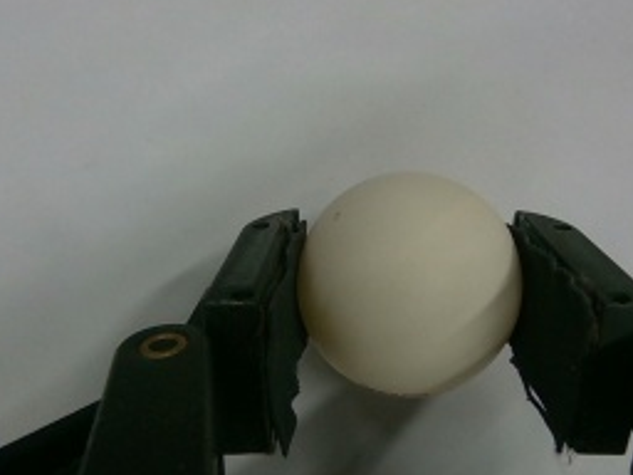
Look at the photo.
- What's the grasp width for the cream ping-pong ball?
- 1.3 inches
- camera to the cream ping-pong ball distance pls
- 2.8 inches
